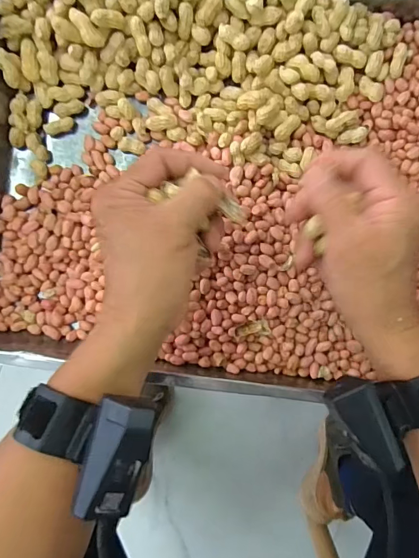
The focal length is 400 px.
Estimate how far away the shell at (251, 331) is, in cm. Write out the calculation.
Opposite edges: (235, 334), (270, 327)
Physical span ≈ 3.5 cm
Span in the image = sqrt((270 - 235)^2 + (334 - 327)^2) = 36 px
Distance from the camera = focal length * physical span / span in the image = 400 * 3.5 / 36 = 38.9 cm
